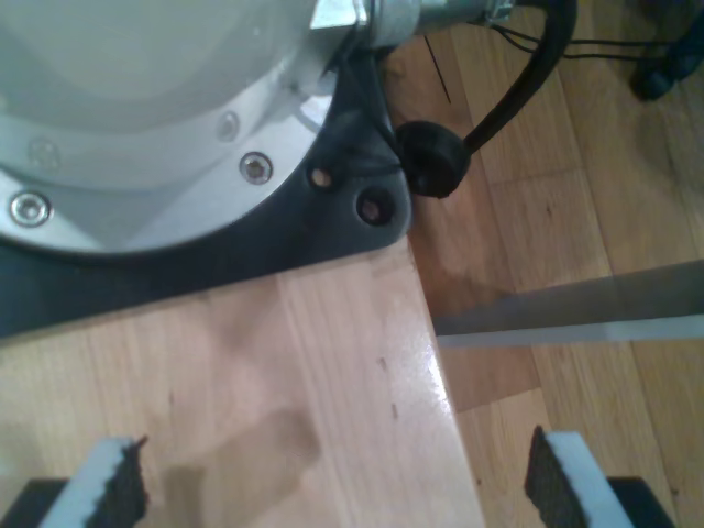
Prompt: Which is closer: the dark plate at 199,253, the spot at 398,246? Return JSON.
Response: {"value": "dark plate at 199,253"}

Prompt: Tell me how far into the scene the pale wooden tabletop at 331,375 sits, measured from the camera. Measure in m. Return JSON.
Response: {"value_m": 0.187}

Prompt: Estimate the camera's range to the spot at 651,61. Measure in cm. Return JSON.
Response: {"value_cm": 117.2}

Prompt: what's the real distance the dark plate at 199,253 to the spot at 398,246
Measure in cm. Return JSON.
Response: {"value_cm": 6.1}

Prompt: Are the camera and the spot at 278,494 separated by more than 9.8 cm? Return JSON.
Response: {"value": true}

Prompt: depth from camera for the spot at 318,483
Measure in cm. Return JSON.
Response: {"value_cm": 18.3}

